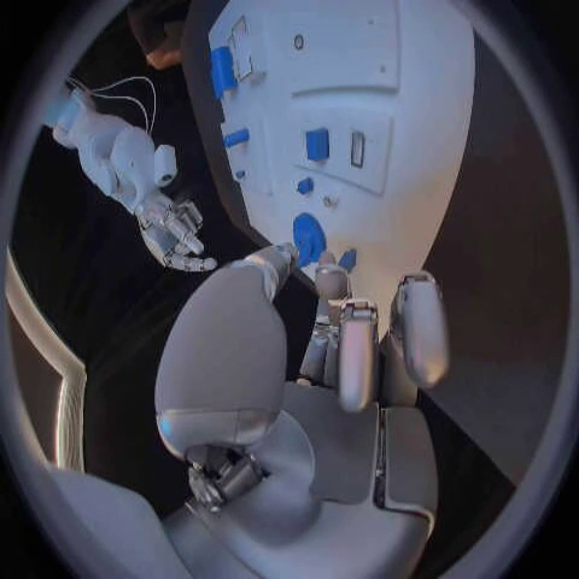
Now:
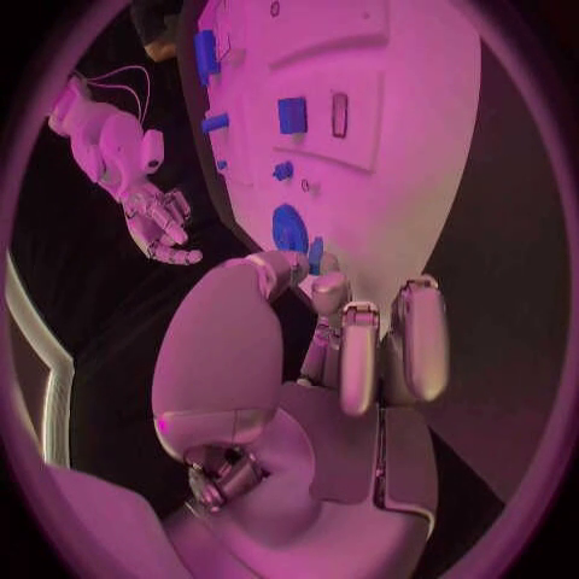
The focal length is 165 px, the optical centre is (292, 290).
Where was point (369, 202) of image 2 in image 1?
[380, 218]
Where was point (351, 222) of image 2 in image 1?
[365, 233]
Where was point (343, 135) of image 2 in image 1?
[360, 165]
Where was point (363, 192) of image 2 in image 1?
[376, 210]
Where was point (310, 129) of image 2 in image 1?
[331, 156]
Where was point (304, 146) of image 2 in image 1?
[325, 168]
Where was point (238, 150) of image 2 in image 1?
[257, 163]
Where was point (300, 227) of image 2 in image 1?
[320, 234]
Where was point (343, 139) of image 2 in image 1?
[360, 168]
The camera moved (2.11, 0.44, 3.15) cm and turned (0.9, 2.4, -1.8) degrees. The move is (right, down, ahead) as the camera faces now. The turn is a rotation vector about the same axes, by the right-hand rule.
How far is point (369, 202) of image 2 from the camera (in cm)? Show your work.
Match in image 1: (380, 218)
Lens distortion: too large to triangulate
Depth ≈ 11.5 cm
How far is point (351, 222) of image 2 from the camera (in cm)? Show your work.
Match in image 1: (365, 233)
Lens distortion: too large to triangulate
Depth ≈ 14.1 cm
